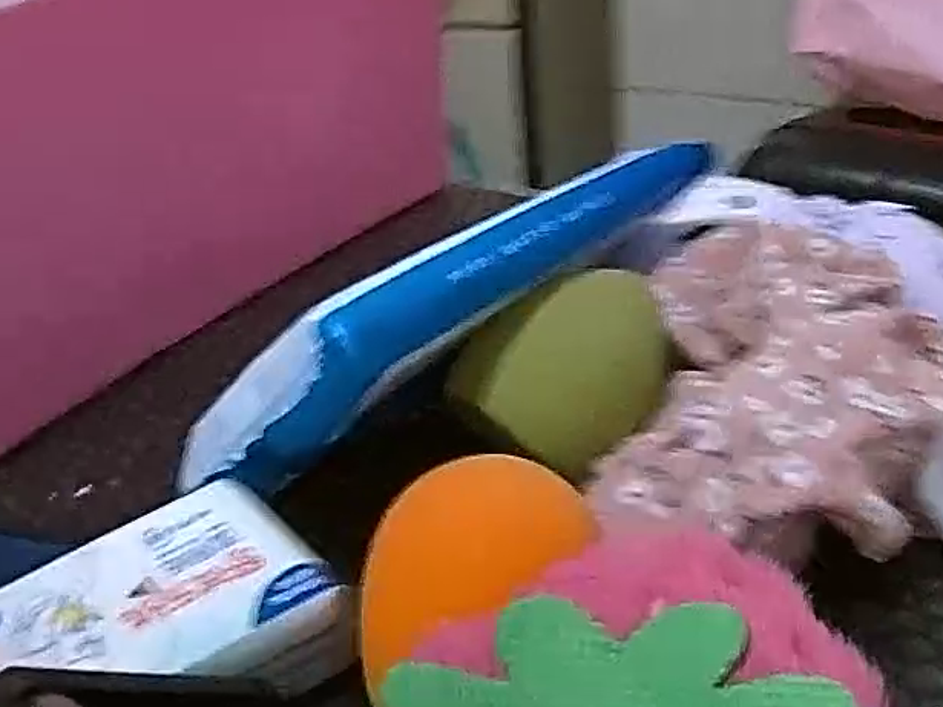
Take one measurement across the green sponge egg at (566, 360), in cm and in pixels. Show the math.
Real size ≈ 3.5 cm
Opposite edges: (517, 304), (630, 433)
Apparent size = √((630 − 517)² + (433 − 304)²) = 171 px
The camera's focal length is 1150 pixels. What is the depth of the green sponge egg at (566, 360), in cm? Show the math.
Depth = focal length × real size / apparent size = 1150 × 3.5 / 171 = 23.5 cm
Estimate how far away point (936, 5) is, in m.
0.842
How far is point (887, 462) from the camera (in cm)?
19.5
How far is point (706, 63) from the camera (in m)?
1.085
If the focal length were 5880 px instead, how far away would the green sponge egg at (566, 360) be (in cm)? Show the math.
Depth = focal length × real size / apparent size = 5880 × 3.5 / 171 = 120.4 cm
